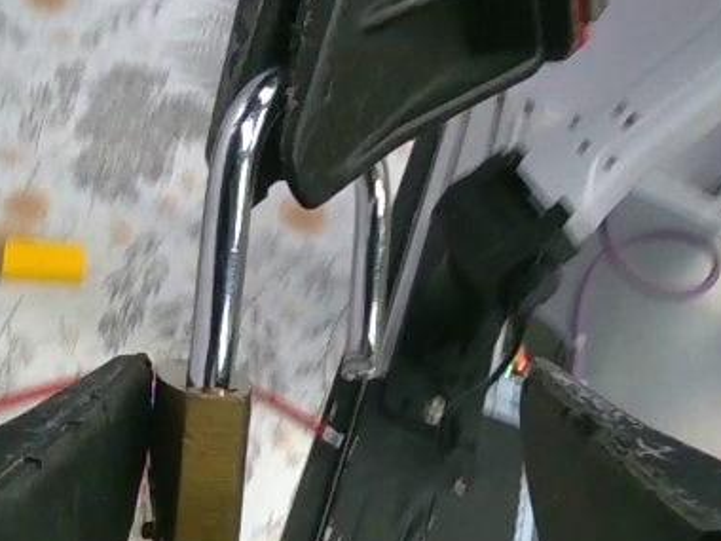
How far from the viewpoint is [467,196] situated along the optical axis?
0.512 meters

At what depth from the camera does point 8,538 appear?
85 mm

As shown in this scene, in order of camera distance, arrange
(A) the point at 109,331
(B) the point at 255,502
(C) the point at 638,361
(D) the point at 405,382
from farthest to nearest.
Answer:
1. (C) the point at 638,361
2. (D) the point at 405,382
3. (A) the point at 109,331
4. (B) the point at 255,502

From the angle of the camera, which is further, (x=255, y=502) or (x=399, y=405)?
(x=399, y=405)

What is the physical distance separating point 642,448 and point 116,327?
0.466 meters

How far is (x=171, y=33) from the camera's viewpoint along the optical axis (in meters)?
0.723

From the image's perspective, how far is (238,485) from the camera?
126 millimetres

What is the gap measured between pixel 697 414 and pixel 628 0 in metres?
0.365

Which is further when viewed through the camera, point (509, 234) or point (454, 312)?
point (454, 312)

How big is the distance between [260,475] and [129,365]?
375mm

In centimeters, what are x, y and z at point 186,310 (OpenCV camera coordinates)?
(-11.8, 2.7, 55.0)

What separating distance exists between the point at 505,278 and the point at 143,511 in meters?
0.384

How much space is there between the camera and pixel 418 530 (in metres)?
0.503

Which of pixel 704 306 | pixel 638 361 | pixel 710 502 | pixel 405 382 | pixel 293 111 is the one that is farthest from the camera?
pixel 704 306

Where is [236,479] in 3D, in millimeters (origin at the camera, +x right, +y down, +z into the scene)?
(-19, 32, 126)

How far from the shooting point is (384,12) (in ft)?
0.507

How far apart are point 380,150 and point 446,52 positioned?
1.25 inches

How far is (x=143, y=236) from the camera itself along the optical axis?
576 millimetres

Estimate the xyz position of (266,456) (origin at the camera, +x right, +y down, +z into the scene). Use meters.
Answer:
(-0.058, 0.115, 0.503)

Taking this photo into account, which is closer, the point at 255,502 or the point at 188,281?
the point at 255,502

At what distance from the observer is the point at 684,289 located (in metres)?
0.730

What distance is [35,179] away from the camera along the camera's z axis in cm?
57.6

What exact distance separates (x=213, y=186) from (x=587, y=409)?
69 mm
